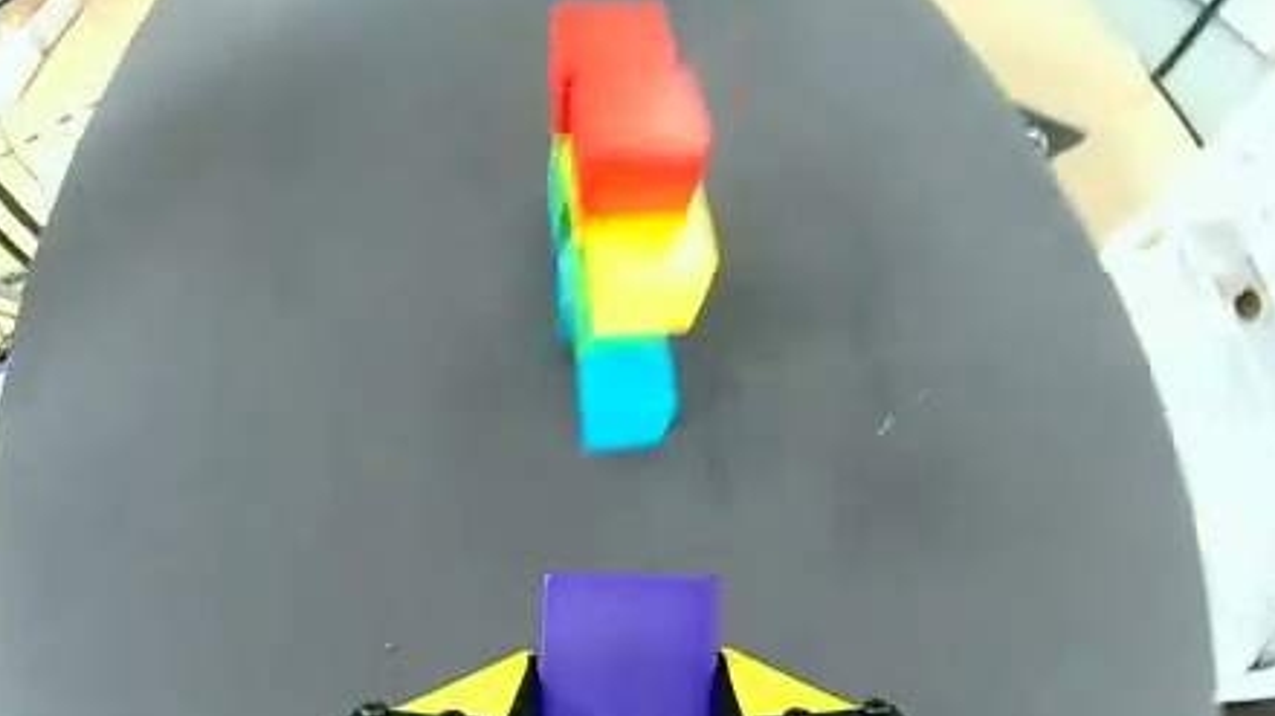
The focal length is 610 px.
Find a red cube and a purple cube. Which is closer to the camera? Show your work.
Red cube: pixel (592, 30), depth ~ 14.2 cm
Purple cube: pixel (624, 639), depth ~ 11.8 cm
Comparison: 11.8 < 14.2
Closer: purple cube
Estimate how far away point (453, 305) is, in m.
0.243
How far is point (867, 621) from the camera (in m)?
0.223
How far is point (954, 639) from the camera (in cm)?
22.4
